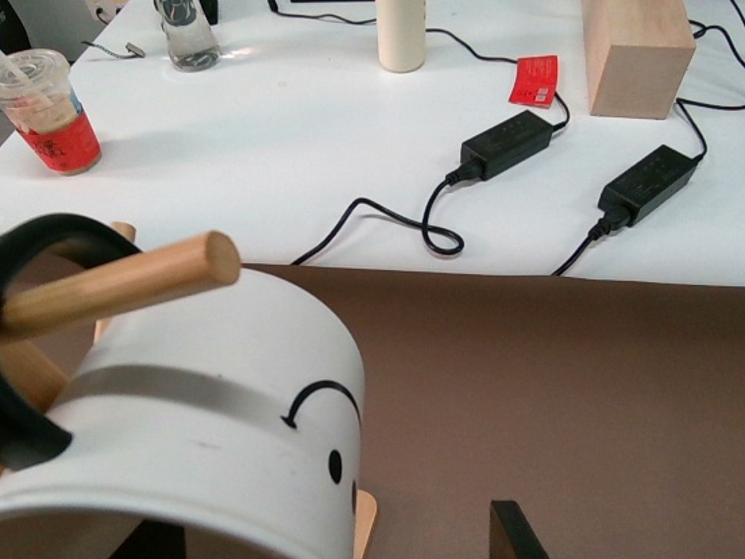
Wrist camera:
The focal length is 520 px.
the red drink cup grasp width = 0.08 metres
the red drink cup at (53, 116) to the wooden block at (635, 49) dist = 0.68 metres
